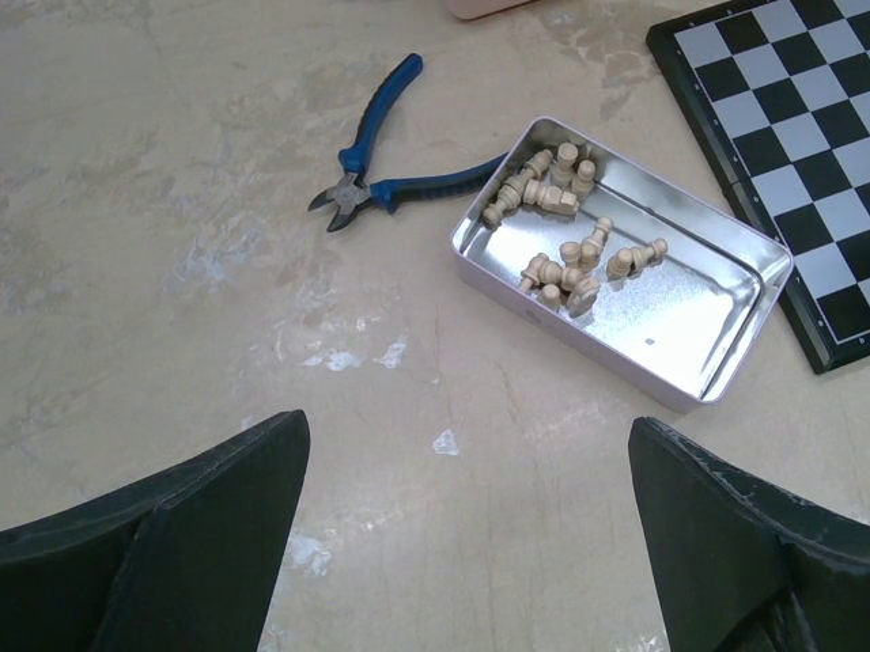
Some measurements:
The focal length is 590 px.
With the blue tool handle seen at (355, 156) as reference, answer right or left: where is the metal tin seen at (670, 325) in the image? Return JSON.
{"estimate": "right"}
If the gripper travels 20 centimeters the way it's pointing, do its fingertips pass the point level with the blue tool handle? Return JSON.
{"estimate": false}
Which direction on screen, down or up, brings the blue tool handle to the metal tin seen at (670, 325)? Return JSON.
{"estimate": "down"}
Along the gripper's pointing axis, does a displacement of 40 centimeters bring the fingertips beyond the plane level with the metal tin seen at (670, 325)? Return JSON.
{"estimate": true}
